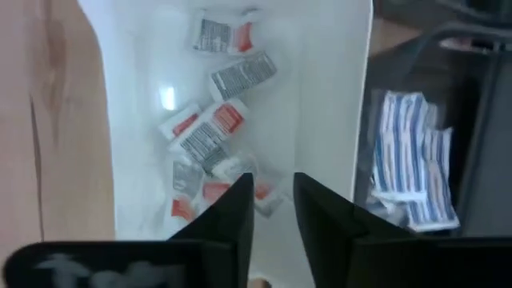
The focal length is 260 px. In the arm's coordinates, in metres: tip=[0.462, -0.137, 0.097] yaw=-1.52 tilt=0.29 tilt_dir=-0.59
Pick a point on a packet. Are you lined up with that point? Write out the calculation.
Packet: pixel (173, 127)
Spot straight below the gripper: (246, 150)
Gap right in the image ≈ -0.054 m
Gap up in the image ≈ 0.018 m
Image right, in the arm's axes = (cos(yaw), sin(yaw)) = (cos(-1.52), sin(-1.52)) = (0.051, -0.999)
Image up, in the arm's axes = (-sin(yaw), cos(yaw)) = (0.999, 0.051)
Move = gap right × image right + gap up × image up = -0.054 × (0.051, -0.999) + 0.018 × (0.999, 0.051) = (0.015, 0.055) m
New position = tip + move = (0.462, -0.137) + (0.015, 0.055) = (0.477, -0.082) m
Distance to move = √(0.015² + 0.055²) = 0.057 m
Lined up (within 0.02 m)? 0.057 ≥ 0.02, so no
